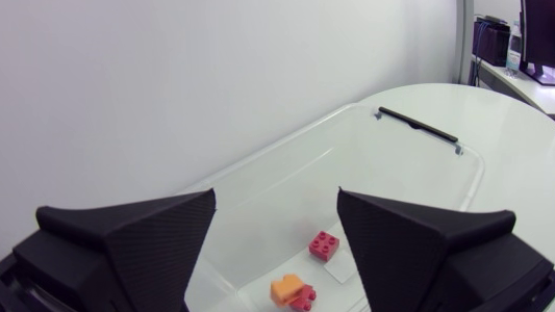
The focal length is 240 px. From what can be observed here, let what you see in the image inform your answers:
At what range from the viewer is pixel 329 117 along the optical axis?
272 millimetres

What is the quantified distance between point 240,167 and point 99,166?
1.010 feet

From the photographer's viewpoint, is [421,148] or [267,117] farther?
[267,117]

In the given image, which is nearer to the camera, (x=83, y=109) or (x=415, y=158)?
(x=415, y=158)

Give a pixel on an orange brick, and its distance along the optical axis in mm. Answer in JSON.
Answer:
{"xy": [285, 291], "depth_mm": 246}

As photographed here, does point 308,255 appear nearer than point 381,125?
No

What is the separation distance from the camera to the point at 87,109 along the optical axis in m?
0.294

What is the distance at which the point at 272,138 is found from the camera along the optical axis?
1.810 ft

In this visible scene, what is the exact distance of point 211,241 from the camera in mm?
232

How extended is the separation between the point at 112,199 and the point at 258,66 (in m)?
0.401

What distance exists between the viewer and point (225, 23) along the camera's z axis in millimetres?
375

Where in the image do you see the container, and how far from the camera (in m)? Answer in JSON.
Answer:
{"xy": [422, 167], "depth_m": 0.236}

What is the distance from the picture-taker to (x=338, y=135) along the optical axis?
287mm

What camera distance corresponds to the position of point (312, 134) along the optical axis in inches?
10.39

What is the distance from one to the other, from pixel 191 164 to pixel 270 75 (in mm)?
249

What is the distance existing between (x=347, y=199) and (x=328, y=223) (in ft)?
0.853

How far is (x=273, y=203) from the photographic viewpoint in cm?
26.4

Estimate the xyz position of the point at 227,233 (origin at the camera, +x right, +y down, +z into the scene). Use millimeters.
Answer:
(-53, 84, 241)

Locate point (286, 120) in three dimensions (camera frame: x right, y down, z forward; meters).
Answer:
(0.022, -0.085, 0.554)
